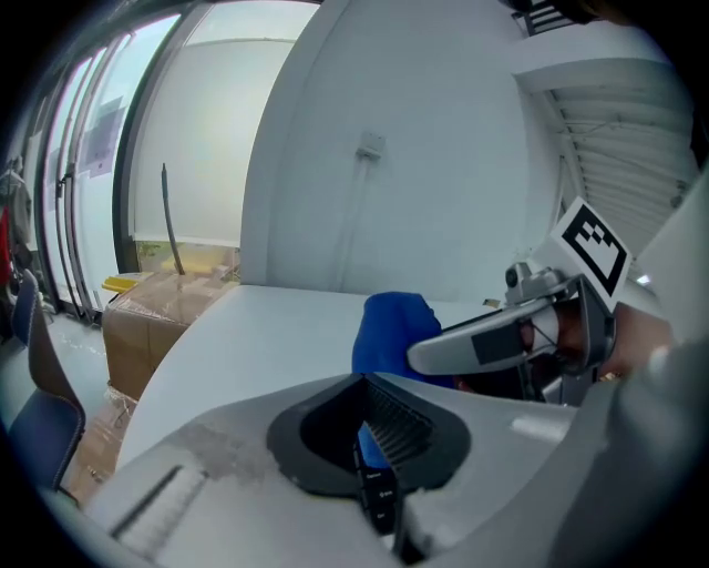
(1) What's the depth of pixel (379, 311) in this frame?
A. 20.9 cm B. 12.7 cm C. 56.4 cm D. 34.3 cm
Solution: B.
(2) Is pixel (227, 223) nearer to the camera than pixel (456, 342), or the other way round?
A. pixel (227, 223) B. pixel (456, 342)
Solution: B.
(3) What is the depth value of pixel (279, 306)?
A. 37.8 cm B. 13.3 cm C. 63.8 cm D. 22.4 cm
Solution: A.
(4) Does pixel (245, 391) lie beyond 35 cm of the camera?
A. No B. Yes
Solution: A.
